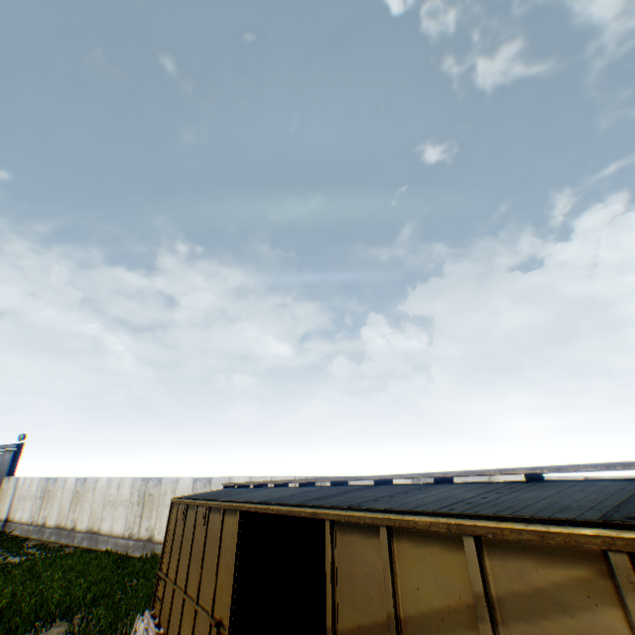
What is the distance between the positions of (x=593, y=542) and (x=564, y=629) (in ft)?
1.81

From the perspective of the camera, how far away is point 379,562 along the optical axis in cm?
290

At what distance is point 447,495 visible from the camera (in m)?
3.21

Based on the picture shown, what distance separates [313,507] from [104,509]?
21172mm

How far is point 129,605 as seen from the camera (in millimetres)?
10750

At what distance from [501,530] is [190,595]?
22.7ft

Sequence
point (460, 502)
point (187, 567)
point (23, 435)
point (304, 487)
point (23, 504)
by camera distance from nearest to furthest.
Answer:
1. point (460, 502)
2. point (304, 487)
3. point (187, 567)
4. point (23, 504)
5. point (23, 435)

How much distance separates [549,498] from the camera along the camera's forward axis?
2465 mm

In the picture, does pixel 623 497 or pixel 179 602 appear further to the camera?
pixel 179 602

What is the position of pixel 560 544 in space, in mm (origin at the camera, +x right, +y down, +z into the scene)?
(1451, 1356, 1898)

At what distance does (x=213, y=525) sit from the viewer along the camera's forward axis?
6.26m

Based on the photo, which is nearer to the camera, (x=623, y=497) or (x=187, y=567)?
(x=623, y=497)

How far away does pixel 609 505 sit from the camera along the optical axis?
80.4 inches

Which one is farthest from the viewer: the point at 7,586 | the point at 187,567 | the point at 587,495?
the point at 7,586

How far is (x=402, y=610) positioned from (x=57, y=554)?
22.2 m

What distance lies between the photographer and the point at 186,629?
19.8 feet

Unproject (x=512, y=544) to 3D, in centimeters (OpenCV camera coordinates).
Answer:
(129, 150, 210)

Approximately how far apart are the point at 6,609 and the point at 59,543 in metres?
12.7

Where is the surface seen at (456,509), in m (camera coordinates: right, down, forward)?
(1.11, 1.53, 2.54)

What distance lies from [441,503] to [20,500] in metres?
33.1

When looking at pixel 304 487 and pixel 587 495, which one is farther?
pixel 304 487

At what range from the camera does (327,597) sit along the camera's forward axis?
3.24 metres

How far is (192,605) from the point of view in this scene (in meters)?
6.07
